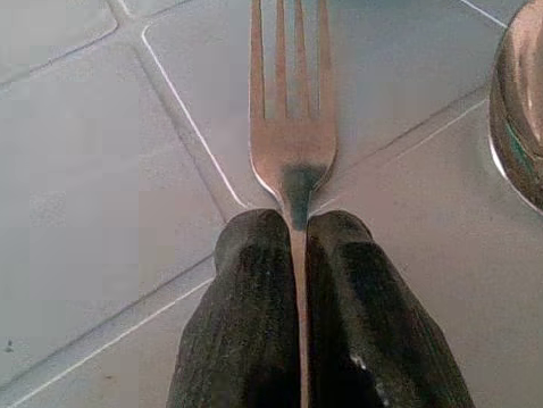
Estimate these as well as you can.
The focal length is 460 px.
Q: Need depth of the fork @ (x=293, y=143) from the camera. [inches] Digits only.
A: 4.8
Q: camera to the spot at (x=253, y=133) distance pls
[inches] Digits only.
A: 4.9
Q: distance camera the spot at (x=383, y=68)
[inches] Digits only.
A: 5.4
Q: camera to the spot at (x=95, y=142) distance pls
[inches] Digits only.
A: 4.9
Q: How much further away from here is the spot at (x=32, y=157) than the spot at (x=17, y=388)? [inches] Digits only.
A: 1.2
